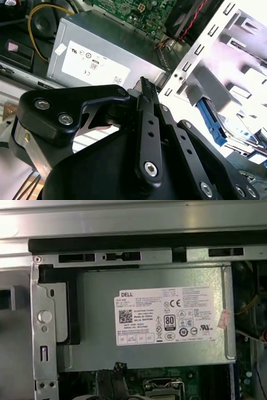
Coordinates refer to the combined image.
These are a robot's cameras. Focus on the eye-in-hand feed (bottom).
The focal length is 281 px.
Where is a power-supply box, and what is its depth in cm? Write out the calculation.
Location: (150, 319)
Edges: (142, 269), (147, 367)
Apparent size = √((147 − 142)² + (367 − 269)²) = 98 px
Real size ≈ 7.6 cm
Distance = focal length × real size / apparent size = 281 × 7.6 / 98 = 21.8 cm
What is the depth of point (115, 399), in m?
0.12
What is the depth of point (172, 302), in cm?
21.6
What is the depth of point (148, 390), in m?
0.35
